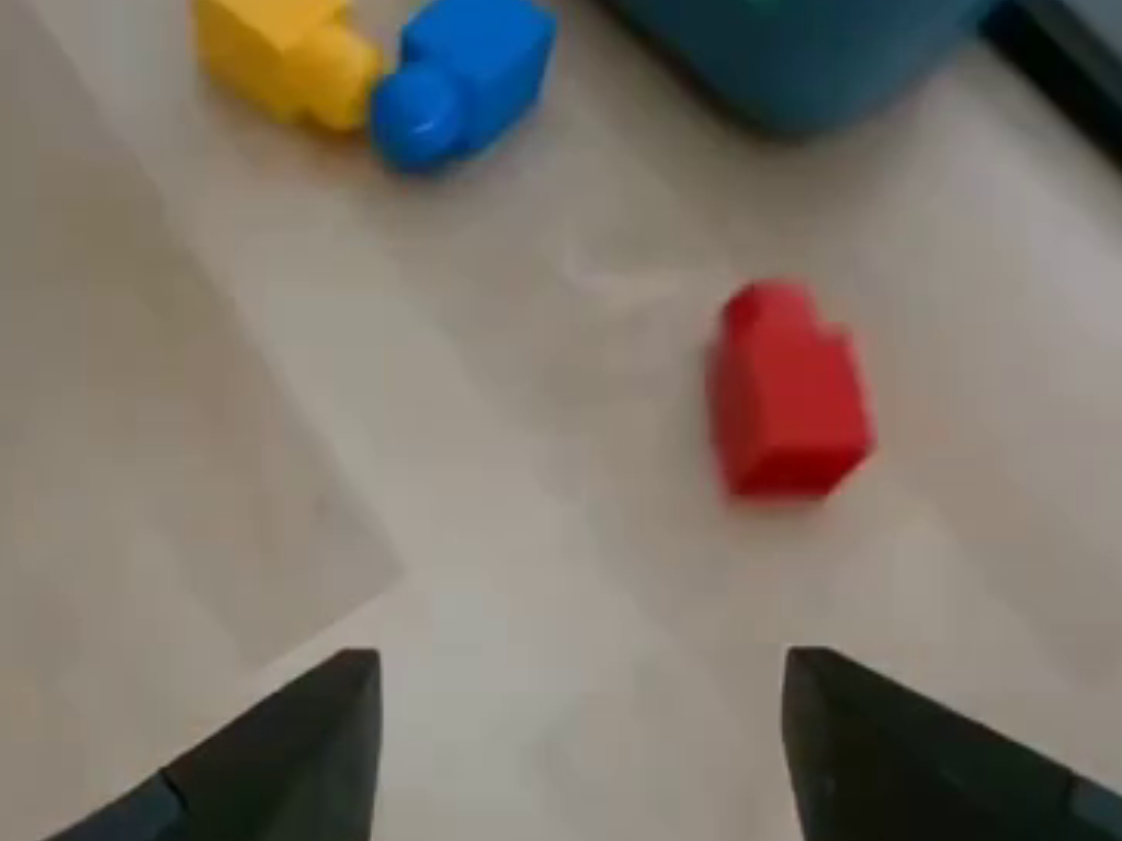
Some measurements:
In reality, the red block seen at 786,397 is 0.040 meters wide.
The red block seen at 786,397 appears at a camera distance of 0.262 meters.
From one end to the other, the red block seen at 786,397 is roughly 0.059 meters.
